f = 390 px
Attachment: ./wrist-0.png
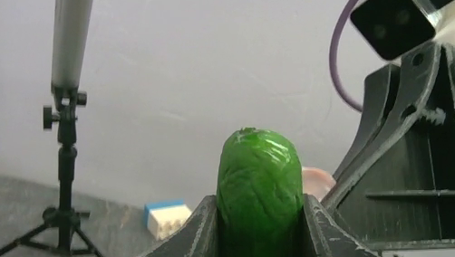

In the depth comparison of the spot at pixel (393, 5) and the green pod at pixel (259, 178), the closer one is the green pod at pixel (259, 178).
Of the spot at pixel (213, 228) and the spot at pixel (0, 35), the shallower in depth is the spot at pixel (213, 228).
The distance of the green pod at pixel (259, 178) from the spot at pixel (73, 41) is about 38.7 cm.
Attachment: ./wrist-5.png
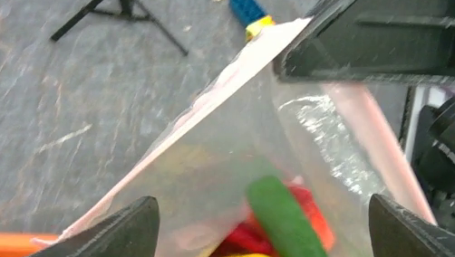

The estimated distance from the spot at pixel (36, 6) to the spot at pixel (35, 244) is 46.9 cm.
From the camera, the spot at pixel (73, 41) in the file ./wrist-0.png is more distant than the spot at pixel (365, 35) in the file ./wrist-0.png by 20.0 cm.
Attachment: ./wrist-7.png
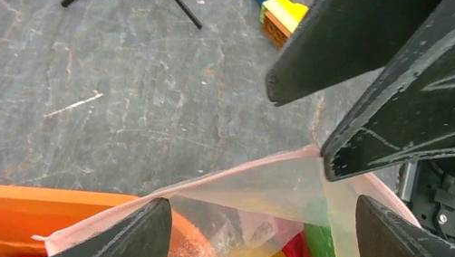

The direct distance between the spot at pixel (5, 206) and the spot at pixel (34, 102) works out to 25.3 cm.
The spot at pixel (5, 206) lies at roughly 25.8 cm from the camera.
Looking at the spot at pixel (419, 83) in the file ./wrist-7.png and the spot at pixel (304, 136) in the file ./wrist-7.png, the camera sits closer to the spot at pixel (419, 83) in the file ./wrist-7.png.
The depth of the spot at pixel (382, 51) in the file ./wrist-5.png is 15.4 cm.
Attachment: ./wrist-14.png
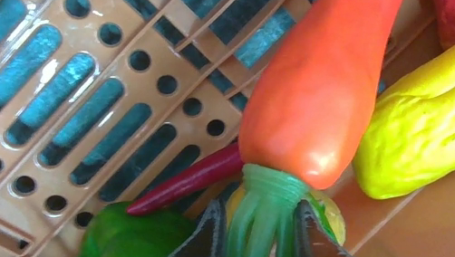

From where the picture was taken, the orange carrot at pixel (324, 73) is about 12.5 cm away.
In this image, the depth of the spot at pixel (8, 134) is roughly 17.8 cm.
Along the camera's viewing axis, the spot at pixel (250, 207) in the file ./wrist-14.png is 12.0 cm out.
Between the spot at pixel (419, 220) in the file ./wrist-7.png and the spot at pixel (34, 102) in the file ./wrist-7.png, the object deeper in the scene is the spot at pixel (34, 102) in the file ./wrist-7.png.
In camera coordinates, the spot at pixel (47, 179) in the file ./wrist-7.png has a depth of 43.4 cm.
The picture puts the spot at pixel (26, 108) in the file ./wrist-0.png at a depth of 73.4 cm.
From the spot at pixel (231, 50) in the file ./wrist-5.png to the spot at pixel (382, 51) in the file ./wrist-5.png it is 42.0 cm.
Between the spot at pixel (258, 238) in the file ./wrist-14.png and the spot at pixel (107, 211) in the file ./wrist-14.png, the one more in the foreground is the spot at pixel (258, 238) in the file ./wrist-14.png.
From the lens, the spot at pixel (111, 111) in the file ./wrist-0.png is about 70.0 cm away.
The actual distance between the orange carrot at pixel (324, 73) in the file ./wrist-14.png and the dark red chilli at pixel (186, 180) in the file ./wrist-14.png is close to 8.4 cm.
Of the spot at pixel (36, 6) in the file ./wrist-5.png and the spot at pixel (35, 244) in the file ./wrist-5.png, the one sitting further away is the spot at pixel (36, 6) in the file ./wrist-5.png.
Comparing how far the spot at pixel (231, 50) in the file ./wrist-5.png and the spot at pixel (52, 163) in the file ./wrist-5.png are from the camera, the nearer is the spot at pixel (52, 163) in the file ./wrist-5.png.
